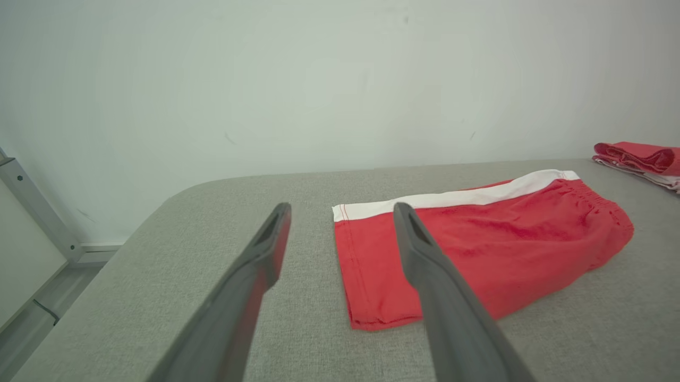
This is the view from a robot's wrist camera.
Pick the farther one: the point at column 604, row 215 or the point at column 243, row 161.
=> the point at column 243, row 161
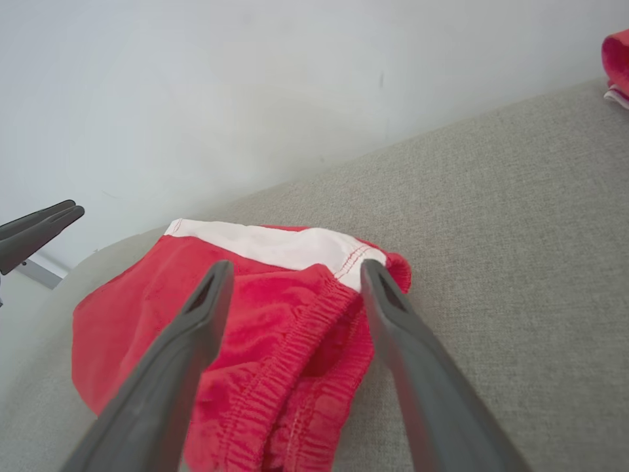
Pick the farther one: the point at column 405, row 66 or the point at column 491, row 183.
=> the point at column 405, row 66
